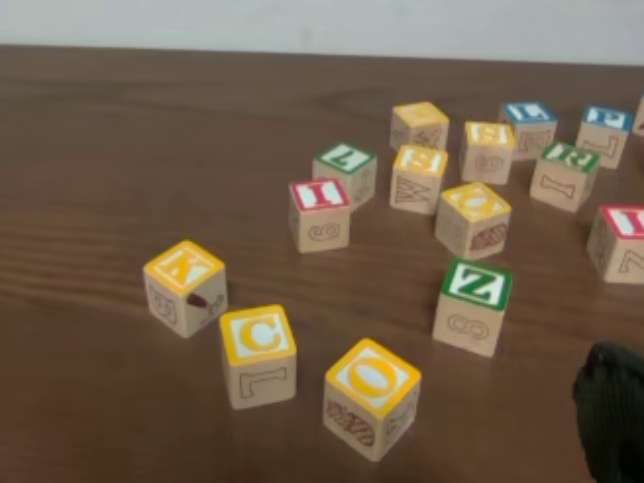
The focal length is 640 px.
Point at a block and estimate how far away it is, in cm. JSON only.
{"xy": [372, 379], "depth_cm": 25.7}
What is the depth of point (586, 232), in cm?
38.0
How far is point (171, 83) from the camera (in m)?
0.569
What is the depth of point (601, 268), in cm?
34.6
